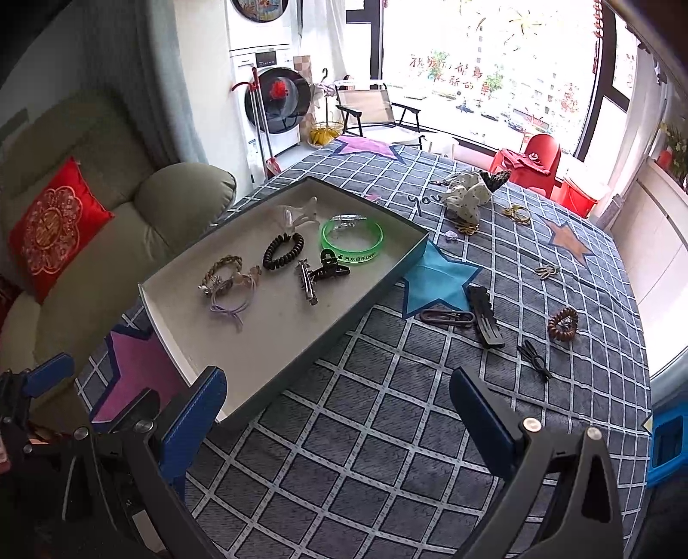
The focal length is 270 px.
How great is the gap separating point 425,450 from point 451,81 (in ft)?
7.580

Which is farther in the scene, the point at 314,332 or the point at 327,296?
the point at 327,296

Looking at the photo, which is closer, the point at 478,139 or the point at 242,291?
the point at 242,291

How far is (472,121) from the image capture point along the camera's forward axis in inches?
62.83

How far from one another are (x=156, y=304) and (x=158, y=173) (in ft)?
2.262

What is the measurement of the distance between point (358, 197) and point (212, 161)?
0.968 metres

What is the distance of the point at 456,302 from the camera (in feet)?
0.889

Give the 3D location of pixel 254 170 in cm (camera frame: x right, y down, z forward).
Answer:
(-46.0, -69.1, 131.8)

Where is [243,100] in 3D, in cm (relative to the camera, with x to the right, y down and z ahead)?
(-56.1, -116.1, 120.7)

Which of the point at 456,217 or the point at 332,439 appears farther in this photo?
the point at 456,217

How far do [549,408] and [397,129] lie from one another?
1792 mm

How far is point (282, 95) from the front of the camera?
4.491 ft

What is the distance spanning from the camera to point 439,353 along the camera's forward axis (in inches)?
9.21

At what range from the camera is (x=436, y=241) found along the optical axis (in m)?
0.334

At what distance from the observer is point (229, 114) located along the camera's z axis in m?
0.931

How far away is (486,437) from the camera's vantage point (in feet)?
0.229

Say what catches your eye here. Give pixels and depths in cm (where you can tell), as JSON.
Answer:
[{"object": "tray", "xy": [275, 340], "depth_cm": 24.5}, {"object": "black barrette", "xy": [486, 316], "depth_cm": 25.3}, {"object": "green bangle", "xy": [351, 239]}]

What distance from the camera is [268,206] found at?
1.154 ft
